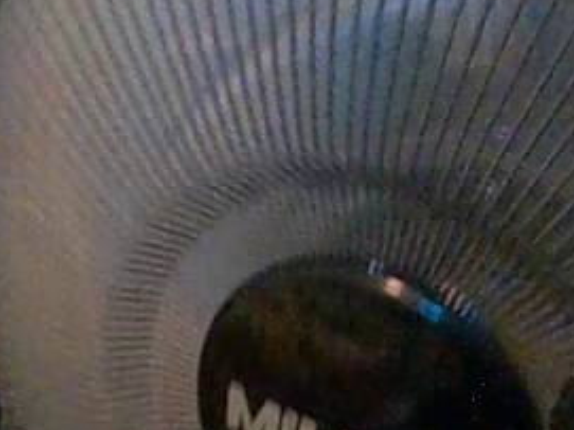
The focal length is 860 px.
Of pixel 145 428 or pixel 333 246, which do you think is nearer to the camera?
pixel 333 246

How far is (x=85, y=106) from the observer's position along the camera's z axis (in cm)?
22.7

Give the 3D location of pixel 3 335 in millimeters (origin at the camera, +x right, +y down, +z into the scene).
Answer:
(-103, 44, 303)

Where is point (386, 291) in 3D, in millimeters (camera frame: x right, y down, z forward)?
(21, 16, 183)

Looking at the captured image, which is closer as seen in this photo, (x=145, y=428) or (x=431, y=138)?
(x=431, y=138)

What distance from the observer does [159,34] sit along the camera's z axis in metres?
0.205

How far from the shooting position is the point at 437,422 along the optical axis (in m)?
0.179

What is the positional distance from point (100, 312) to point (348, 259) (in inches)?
3.52

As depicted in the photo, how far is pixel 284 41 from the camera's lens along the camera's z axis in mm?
187

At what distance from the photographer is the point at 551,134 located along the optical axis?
157mm

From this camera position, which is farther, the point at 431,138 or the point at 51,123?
the point at 51,123

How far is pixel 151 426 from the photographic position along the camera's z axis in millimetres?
245

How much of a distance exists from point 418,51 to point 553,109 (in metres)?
0.028

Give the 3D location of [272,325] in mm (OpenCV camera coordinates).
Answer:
(-4, 26, 202)

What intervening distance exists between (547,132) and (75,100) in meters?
0.125

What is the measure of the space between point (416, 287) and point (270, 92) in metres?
0.053

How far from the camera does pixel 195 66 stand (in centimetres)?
20.2

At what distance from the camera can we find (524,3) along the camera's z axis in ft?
0.506

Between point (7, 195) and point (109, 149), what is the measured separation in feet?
0.192

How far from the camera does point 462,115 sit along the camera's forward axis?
0.549 feet

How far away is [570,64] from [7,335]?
219 mm
